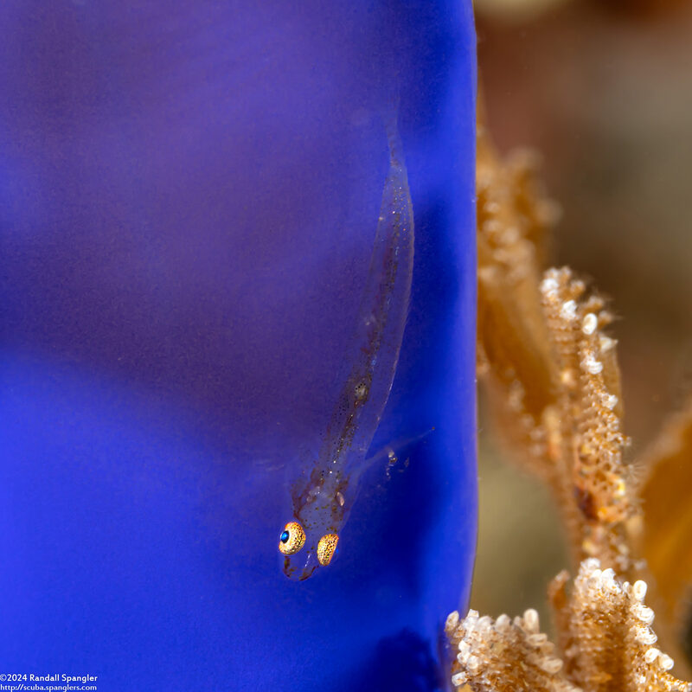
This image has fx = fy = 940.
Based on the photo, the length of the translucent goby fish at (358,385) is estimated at 25 mm.
